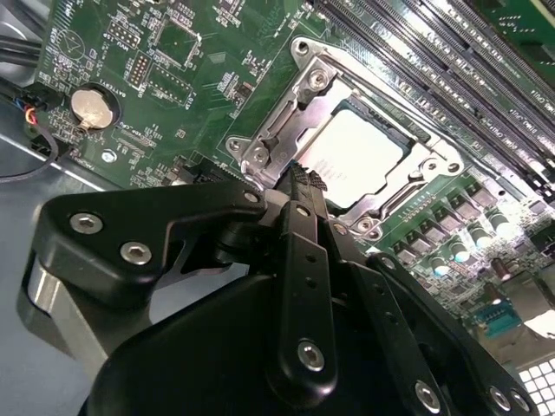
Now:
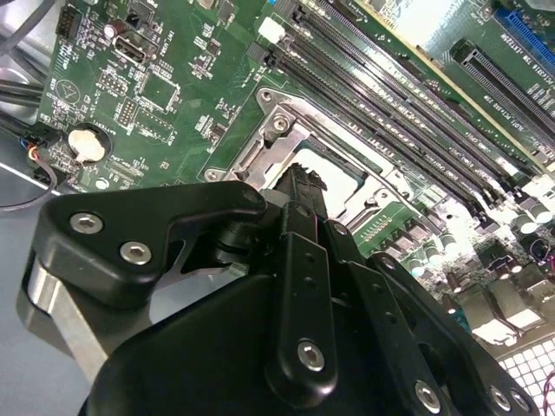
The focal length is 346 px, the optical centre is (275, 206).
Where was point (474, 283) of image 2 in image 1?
[522, 271]
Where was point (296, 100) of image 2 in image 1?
[336, 53]
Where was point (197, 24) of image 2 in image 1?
out of view
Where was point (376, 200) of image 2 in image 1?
[422, 173]
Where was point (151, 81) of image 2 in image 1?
[168, 30]
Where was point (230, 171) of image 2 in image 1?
[256, 139]
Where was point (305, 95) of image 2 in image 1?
[348, 46]
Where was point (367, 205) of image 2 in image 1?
[410, 179]
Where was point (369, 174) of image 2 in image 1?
[417, 141]
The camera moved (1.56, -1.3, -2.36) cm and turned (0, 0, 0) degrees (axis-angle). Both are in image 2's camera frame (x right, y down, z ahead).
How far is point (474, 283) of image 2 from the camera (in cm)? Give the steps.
Match in image 1: (522, 271)
Lens distortion: small
With the camera's turn undone = (522, 271) rotated by (0, 0, 0) degrees = (522, 271)
Disparity in x = 522 − 474 = 48 px
Pixels from centre = 522 − 275 = 247 px
Depth = (focal length × move right − pixels from centre × move ahead) ÷ disparity = (346 × 1.56 − 247 × (-2.36)) ÷ 48 = (539.76 − (-582.92)) ÷ 48 = 1122.68 ÷ 48 = 23.4 cm
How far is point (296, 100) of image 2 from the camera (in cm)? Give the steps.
Match in image 1: (336, 53)
Lens distortion: small
With the camera's turn undone = (336, 53) rotated by (0, 0, 0) degrees = (336, 53)
Disparity in y = 53 − 100 = -47 px
Pixels from centre = 53 − 206 = -153 px
Depth = (focal length × move down − pixels from centre × move ahead) ÷ disparity = (346 × (-1.3) − (-153) × (-2.36)) ÷ (-47) = (-449.8 − 361.08) ÷ (-47) = -810.88 ÷ (-47) = 17.3 cm
